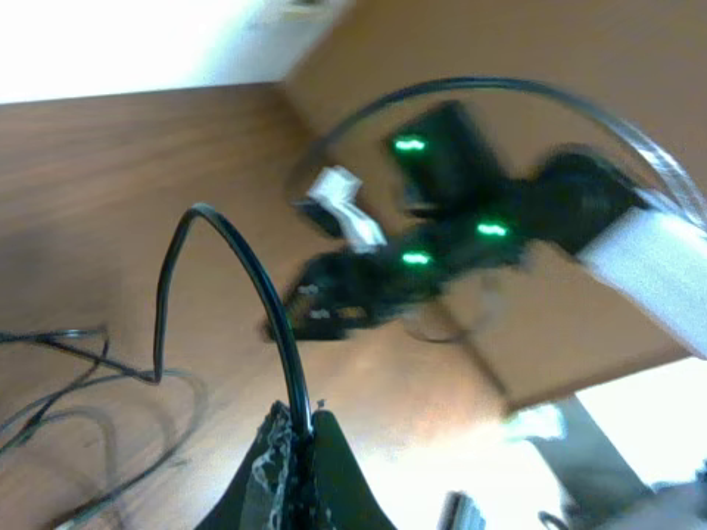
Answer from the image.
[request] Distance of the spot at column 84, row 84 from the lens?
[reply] 557 millimetres, roughly.
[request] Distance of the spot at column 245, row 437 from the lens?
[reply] 499 millimetres, roughly.
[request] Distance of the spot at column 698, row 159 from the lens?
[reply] 740 millimetres, roughly.
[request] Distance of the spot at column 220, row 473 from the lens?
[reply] 458 millimetres, roughly.
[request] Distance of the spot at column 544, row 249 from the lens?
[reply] 885 millimetres, roughly.
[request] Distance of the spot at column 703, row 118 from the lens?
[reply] 722 millimetres, roughly.
